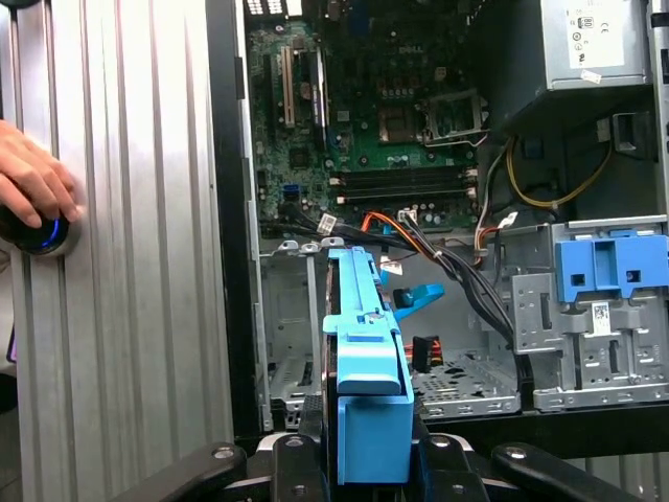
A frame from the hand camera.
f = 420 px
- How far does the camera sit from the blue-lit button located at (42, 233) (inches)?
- The blue-lit button located at (42, 233) sits about 17.4 inches away.
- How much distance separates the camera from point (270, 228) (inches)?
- About 17.0 inches from the camera.
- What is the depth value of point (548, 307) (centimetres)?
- Estimated at 31.5 centimetres.
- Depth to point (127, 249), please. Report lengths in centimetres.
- It's 47.6 centimetres away.
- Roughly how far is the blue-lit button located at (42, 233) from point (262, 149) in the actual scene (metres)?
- It's about 0.254 metres.
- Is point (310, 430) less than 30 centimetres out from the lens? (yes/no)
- yes
